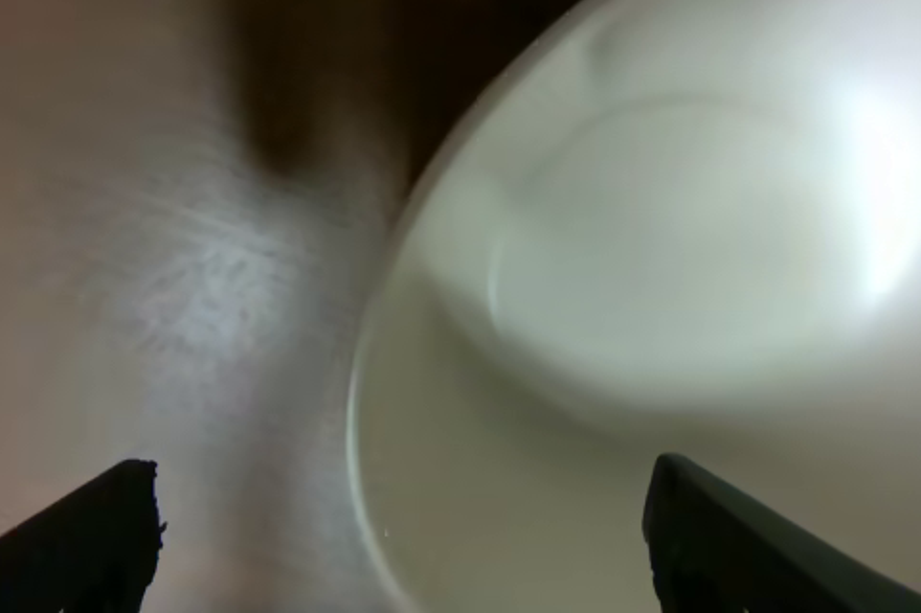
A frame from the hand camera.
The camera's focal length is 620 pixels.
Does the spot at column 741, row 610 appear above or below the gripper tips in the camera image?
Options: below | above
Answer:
below
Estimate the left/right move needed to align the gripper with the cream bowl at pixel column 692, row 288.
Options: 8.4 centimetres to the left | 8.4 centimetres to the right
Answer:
8.4 centimetres to the right
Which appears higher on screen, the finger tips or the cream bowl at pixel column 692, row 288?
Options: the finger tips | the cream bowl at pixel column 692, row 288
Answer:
the cream bowl at pixel column 692, row 288
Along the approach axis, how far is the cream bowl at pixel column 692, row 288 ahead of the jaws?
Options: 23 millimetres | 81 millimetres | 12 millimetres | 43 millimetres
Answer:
81 millimetres
